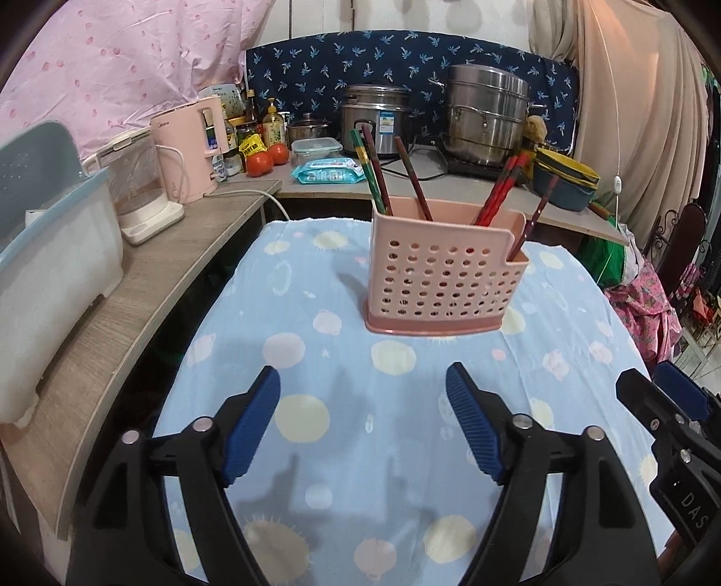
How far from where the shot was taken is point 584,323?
34.0cm

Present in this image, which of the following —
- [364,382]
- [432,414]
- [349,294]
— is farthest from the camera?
[349,294]

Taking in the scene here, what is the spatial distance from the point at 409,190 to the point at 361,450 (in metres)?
0.58

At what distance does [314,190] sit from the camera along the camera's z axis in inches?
25.02

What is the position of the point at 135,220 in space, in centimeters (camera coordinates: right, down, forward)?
(-45.8, -14.7, 41.0)

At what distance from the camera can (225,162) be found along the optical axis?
725 mm

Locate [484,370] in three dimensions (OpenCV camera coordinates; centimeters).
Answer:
(14.0, 8.9, 28.6)

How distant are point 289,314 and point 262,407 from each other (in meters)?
0.26

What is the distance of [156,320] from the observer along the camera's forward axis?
278mm

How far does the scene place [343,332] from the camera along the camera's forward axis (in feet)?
1.05

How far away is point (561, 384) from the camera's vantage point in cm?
26.2

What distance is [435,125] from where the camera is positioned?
1.00 metres

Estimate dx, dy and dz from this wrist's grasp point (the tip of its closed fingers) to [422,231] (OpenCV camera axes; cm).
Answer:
(5.6, -9.0, 11.2)

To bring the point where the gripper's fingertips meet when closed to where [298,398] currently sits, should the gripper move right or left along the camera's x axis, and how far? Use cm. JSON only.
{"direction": "left", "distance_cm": 6.3}

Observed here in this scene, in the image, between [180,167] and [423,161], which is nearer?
[180,167]

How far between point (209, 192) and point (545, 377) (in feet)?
2.49

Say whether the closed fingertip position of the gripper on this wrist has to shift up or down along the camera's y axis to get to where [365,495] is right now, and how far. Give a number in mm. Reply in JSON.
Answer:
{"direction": "down", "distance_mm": 138}

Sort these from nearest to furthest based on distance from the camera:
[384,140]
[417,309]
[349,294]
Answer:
[417,309], [349,294], [384,140]

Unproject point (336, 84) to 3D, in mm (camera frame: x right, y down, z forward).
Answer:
(-100, -862, 907)

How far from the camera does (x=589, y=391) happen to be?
247 millimetres

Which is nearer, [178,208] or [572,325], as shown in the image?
[572,325]

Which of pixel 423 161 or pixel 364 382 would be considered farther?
pixel 423 161

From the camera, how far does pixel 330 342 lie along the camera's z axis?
0.31 m

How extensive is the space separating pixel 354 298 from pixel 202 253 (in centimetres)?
25.0

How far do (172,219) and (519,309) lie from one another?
0.65m

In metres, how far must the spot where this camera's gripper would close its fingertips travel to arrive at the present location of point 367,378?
0.16

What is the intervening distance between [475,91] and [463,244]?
670mm
